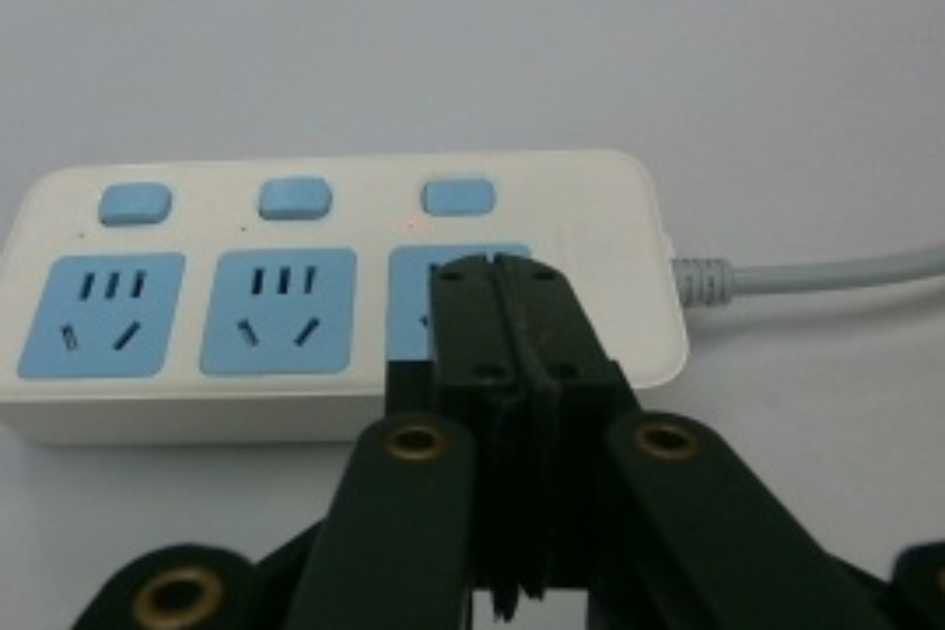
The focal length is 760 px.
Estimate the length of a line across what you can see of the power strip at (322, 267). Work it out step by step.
True size ≈ 7.4 cm
Edges: (319, 158), (327, 438)
Apparent size = √((327 - 319)² + (438 - 158)²) = 280 px
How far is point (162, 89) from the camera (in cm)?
26.9
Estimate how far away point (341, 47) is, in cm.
27.8
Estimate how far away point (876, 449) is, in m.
0.185
